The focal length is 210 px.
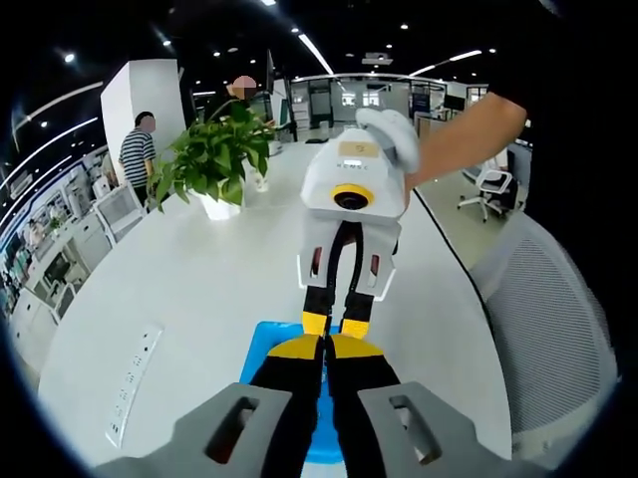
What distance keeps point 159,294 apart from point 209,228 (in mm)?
265

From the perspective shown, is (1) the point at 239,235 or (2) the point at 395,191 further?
(1) the point at 239,235

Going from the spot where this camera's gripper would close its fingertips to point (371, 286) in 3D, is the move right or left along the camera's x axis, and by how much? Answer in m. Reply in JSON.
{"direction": "right", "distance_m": 0.036}

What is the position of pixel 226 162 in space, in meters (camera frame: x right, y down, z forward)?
(-0.208, -0.169, 0.403)

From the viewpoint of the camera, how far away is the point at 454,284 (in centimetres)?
32.4

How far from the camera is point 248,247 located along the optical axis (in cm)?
47.5

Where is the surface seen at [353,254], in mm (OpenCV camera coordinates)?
(63, 29, 420)

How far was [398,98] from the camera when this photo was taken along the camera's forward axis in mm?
4349

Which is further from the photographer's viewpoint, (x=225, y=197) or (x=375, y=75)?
(x=375, y=75)

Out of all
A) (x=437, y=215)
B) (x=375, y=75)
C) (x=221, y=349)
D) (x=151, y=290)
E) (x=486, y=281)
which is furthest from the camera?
(x=375, y=75)

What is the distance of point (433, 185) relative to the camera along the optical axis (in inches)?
95.93

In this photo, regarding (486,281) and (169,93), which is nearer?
(486,281)

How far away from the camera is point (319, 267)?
17.4 cm

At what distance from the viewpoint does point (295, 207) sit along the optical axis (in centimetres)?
61.2

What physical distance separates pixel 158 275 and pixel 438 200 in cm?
247.8

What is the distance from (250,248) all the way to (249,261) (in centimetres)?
4.9

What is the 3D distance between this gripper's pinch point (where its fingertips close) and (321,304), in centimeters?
4.8

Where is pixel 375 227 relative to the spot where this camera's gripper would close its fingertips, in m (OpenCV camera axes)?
(0.041, -0.069, 0.057)

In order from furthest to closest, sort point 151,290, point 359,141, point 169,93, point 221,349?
point 169,93
point 151,290
point 221,349
point 359,141

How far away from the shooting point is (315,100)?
4.670 m

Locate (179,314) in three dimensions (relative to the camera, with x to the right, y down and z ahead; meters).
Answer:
(-0.275, 0.143, 0.319)

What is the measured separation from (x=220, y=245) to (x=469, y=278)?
571 millimetres

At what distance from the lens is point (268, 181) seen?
2.726 ft

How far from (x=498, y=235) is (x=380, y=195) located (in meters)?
0.317

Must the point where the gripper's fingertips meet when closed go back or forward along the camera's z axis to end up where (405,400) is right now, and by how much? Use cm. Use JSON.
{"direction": "back", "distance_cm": 6.8}

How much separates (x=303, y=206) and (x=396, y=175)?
1.638 feet

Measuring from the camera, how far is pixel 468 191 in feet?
7.315
